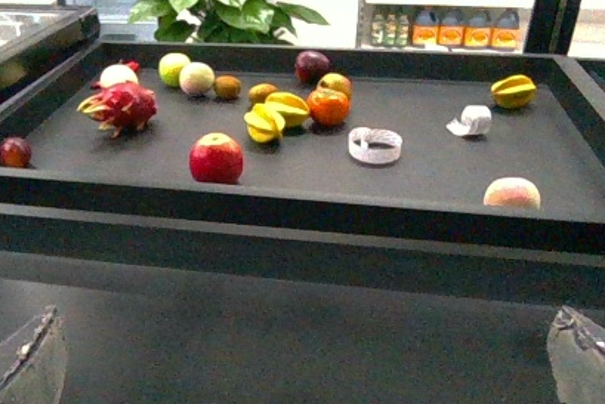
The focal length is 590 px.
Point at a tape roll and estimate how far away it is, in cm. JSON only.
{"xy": [372, 145], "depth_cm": 111.4}
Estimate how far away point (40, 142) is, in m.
1.18
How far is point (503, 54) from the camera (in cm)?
139.3
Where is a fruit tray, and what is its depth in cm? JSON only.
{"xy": [592, 166], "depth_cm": 105.1}
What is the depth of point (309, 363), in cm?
67.1
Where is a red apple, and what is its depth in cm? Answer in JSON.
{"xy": [218, 160], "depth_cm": 98.8}
